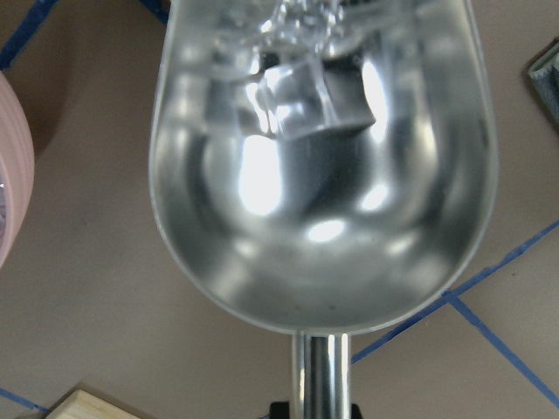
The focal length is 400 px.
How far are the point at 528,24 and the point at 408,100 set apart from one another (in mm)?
213

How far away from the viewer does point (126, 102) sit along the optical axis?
0.913 ft

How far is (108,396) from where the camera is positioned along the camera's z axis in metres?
0.427

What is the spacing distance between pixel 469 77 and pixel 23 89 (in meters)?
0.273

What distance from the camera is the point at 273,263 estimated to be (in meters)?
0.108

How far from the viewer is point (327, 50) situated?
4.97 inches

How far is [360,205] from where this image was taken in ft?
0.381

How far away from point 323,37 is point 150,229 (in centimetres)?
24.5

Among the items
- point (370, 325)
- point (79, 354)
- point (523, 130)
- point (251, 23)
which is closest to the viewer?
point (370, 325)

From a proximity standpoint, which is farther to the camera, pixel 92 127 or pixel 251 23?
pixel 92 127

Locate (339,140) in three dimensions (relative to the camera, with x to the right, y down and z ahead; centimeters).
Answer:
(1.8, -2.1, 12.2)

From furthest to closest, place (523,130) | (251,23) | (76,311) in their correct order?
1. (76,311)
2. (523,130)
3. (251,23)

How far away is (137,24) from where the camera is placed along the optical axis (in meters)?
0.255

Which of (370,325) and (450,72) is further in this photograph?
(450,72)

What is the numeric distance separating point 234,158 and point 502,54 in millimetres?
247

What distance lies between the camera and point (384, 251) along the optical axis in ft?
0.358

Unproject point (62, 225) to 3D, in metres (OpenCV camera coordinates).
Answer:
(-0.175, 0.014, 0.323)

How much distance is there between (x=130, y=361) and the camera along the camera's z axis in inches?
15.88

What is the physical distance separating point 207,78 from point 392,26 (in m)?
0.060

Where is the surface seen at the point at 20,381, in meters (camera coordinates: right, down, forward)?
(-0.265, 0.177, 0.409)

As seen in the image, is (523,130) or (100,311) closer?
(523,130)

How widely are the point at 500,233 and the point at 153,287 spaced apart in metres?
0.309

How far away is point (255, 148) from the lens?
0.121m
